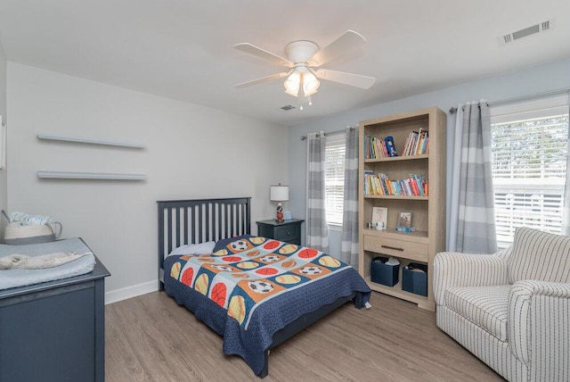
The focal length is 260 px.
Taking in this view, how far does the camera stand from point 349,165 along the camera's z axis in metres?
3.66

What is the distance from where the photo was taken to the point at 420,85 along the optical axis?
9.34 feet

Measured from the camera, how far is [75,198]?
8.55 feet

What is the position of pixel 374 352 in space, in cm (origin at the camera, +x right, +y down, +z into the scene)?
(69, 123, 203)

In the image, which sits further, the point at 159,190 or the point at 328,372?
the point at 159,190

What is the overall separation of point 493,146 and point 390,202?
122 centimetres

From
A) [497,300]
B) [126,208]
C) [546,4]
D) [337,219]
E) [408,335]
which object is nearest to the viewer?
[546,4]

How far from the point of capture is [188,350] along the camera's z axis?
2043mm

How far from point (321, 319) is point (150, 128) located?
9.13 ft

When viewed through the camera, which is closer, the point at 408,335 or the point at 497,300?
the point at 497,300

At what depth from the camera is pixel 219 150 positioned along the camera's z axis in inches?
147

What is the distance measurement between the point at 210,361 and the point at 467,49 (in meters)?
3.08

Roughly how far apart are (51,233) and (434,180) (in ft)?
11.4

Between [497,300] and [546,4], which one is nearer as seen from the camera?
[546,4]

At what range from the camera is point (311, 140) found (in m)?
4.12

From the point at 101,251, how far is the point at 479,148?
4.02m

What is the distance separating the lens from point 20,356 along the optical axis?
44.1 inches

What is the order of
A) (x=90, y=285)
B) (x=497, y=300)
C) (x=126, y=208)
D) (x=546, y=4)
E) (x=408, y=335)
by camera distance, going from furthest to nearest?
(x=126, y=208) → (x=408, y=335) → (x=497, y=300) → (x=546, y=4) → (x=90, y=285)

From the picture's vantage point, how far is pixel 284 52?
2.06 m

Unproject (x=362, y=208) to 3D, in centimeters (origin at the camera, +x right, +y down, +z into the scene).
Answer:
(96, 22, 332)

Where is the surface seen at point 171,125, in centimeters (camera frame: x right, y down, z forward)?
(-139, -80, 325)

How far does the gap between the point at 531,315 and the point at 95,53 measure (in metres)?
3.57

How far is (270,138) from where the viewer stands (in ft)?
14.4
